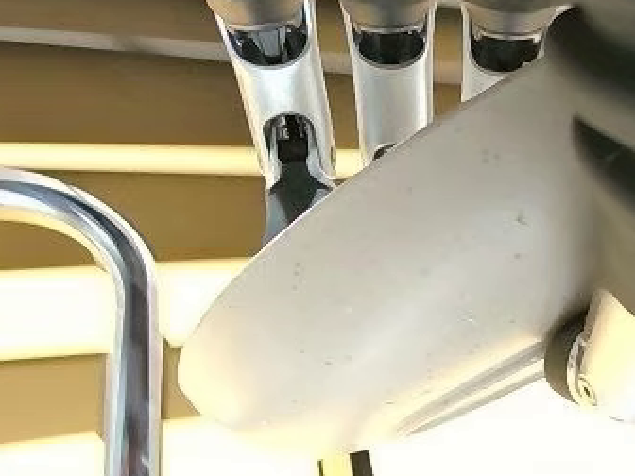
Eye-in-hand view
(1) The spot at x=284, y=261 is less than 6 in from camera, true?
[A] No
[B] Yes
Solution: [B]
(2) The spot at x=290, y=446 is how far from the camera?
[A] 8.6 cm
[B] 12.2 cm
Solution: [B]
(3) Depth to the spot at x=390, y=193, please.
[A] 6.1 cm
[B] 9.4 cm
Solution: [B]
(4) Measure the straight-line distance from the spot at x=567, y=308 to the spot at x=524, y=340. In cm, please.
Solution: 0.9 cm
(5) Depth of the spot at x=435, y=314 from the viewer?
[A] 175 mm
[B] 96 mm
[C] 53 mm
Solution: [B]
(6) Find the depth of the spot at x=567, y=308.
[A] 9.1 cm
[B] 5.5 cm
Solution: [A]
